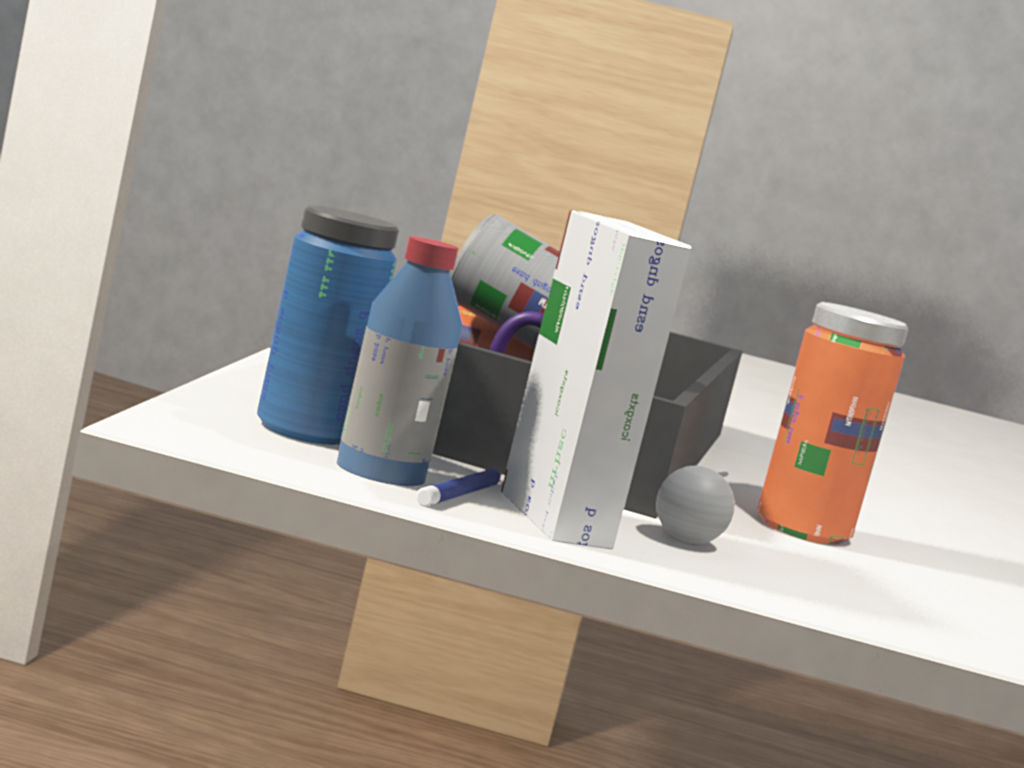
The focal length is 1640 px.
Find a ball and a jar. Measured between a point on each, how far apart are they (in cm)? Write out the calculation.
Ball: at (695, 505), depth ≈ 97.4 cm
Jar: at (832, 424), depth ≈ 106.7 cm
Gap in the image plane ≈ 11.0 cm
Depth gap = 106.7 − 97.4 = 9.3 cm
Straight-line distance = √(gap in the image plane² + depth gap²) = √(11.0² + 9.3²) = 14.4 cm
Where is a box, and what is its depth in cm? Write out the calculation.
Location: (593, 377)
Edges: (552, 540), (631, 224)
Span in pixels = √((631 − 552)² + (540 − 224)²) = 326 px
Physical span ≈ 18.4 cm
Depth = focal length × physical span ÷ span in pixels = 1640 × 18.4 ÷ 326 = 92.6 cm
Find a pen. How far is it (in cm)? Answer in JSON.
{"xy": [458, 487], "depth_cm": 96.4}
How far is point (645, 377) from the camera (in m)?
0.921
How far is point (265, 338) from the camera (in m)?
4.191
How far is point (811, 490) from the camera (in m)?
1.075
